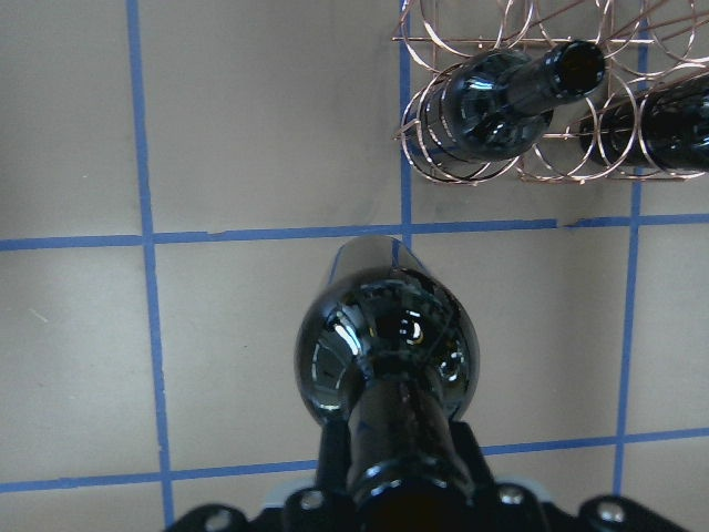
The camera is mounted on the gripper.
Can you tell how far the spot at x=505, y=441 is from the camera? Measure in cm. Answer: 54.7 centimetres
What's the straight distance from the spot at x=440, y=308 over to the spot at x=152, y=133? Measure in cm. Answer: 37.8 centimetres
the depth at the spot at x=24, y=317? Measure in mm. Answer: 476 millimetres
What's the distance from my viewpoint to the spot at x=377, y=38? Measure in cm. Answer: 47.1 centimetres
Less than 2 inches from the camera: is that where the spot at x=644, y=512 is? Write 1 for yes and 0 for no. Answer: 0
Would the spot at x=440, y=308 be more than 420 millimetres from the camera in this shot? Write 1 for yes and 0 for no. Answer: 0
